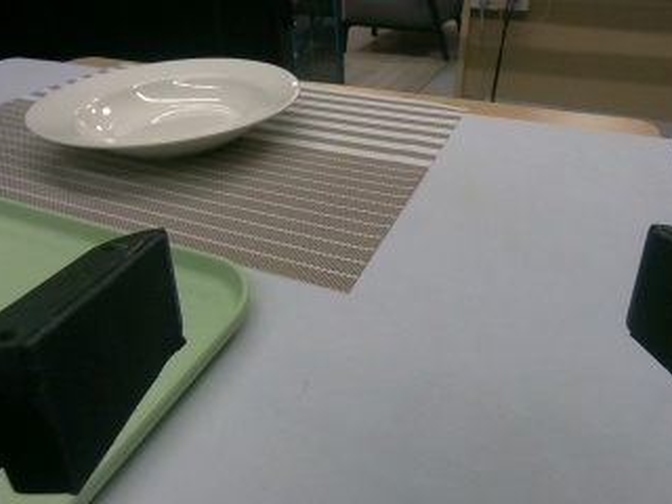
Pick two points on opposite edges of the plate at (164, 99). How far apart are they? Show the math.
Actual size: about 20.1 cm
Edges: (26, 124), (297, 94)
Apparent size = sqrt((297 - 26)^2 + (124 - 94)^2) = 273 px
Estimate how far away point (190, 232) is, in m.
0.28
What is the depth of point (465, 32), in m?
1.42
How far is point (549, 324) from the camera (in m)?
0.22
